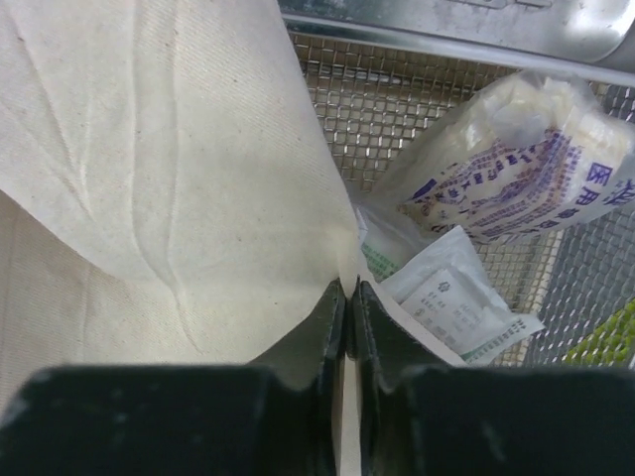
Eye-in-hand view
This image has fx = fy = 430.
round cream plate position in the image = not in view
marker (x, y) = marker not visible
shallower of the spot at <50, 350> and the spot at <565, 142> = the spot at <565, 142>
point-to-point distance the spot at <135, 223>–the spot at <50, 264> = 4.1 cm
